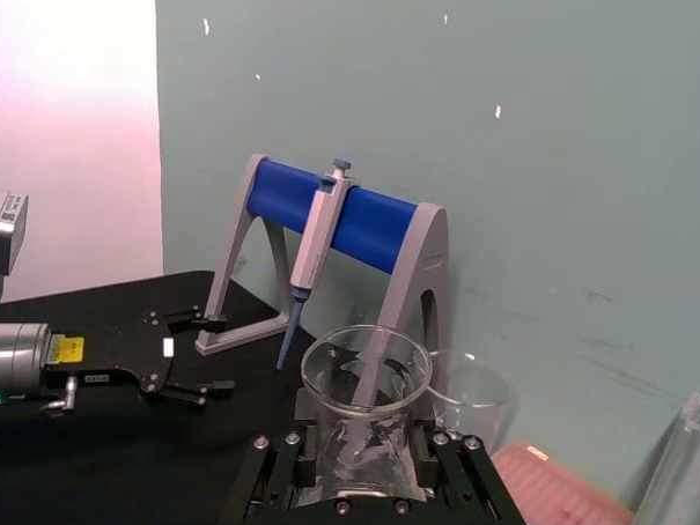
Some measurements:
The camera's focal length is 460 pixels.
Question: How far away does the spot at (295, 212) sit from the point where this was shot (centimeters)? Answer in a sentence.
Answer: From the look of it, the spot at (295, 212) is 52.1 cm from the camera.

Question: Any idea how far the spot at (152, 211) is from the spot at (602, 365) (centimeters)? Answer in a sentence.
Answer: A string stretched from the spot at (152, 211) to the spot at (602, 365) would measure 95.3 cm.

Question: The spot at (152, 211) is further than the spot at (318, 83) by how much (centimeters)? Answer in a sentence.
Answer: The spot at (152, 211) is more remote from the camera than the spot at (318, 83) by 43.0 cm.

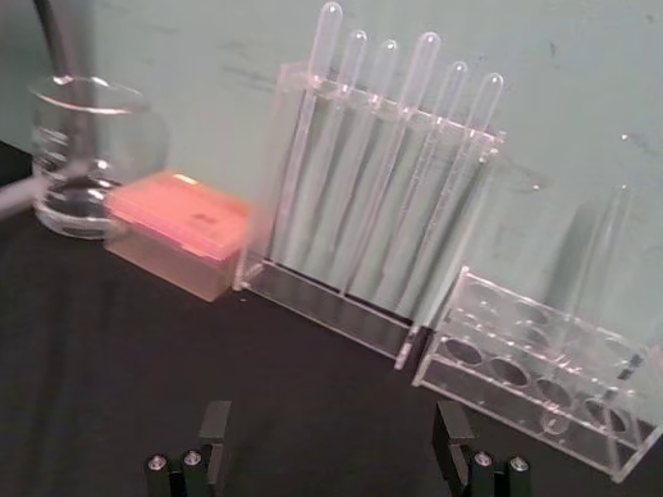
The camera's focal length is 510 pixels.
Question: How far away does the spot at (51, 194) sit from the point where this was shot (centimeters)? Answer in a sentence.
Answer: From the look of it, the spot at (51, 194) is 40.8 cm from the camera.

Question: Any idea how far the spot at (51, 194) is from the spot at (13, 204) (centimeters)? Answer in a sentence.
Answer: A string stretched from the spot at (51, 194) to the spot at (13, 204) would measure 4.9 cm.

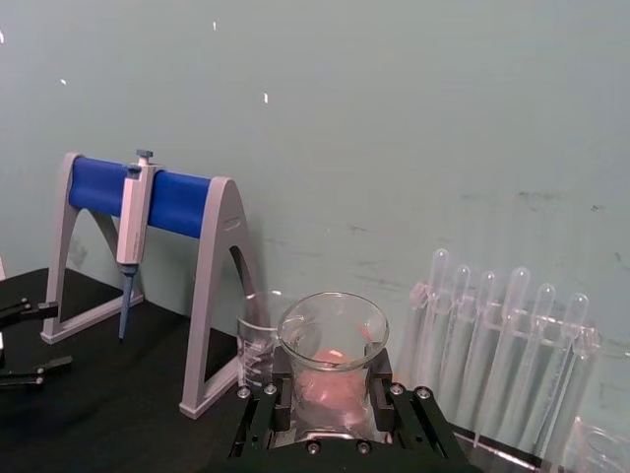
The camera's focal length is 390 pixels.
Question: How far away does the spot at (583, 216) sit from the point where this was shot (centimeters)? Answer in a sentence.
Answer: From the look of it, the spot at (583, 216) is 33.9 cm from the camera.

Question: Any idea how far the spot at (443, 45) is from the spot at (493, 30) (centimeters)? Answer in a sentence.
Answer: A string stretched from the spot at (443, 45) to the spot at (493, 30) would measure 4.3 cm.

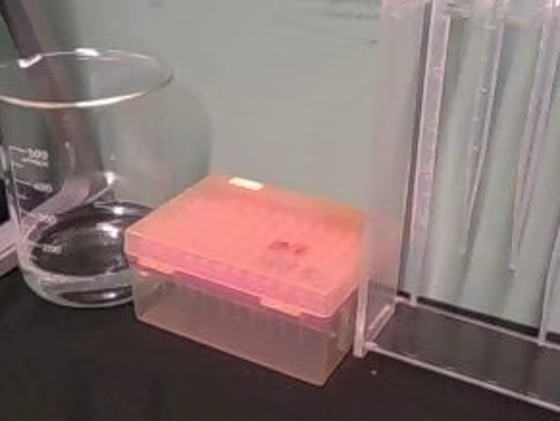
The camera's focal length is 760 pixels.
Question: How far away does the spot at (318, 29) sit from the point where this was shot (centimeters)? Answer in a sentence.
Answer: From the look of it, the spot at (318, 29) is 39.0 cm from the camera.

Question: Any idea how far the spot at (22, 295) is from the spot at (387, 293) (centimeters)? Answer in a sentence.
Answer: A string stretched from the spot at (22, 295) to the spot at (387, 293) would measure 19.9 cm.

